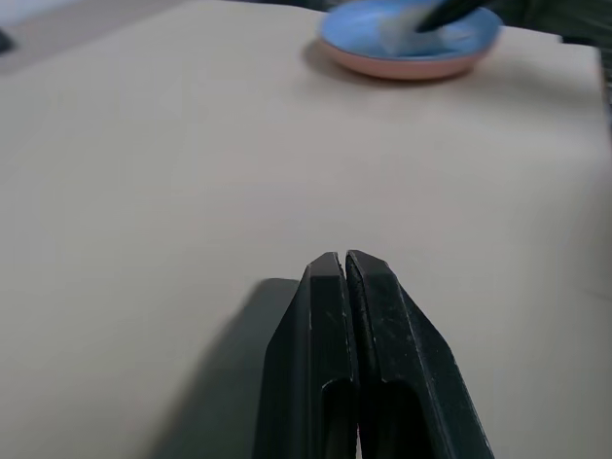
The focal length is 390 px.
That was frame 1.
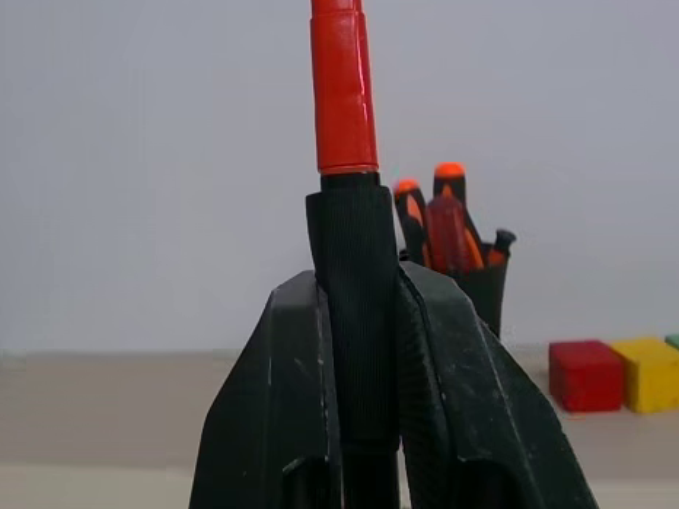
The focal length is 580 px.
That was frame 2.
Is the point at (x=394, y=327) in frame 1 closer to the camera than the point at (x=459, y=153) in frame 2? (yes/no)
yes

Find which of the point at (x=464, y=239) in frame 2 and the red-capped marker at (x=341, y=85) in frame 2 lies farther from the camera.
the point at (x=464, y=239) in frame 2

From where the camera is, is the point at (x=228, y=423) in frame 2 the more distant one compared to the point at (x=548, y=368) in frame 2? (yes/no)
no

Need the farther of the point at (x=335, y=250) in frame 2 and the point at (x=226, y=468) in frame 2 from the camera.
the point at (x=335, y=250) in frame 2

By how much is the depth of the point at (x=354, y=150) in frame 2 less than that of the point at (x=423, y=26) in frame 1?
29.6 cm

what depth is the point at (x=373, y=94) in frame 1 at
34.3 cm

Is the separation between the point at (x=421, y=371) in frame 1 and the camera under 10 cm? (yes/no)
yes

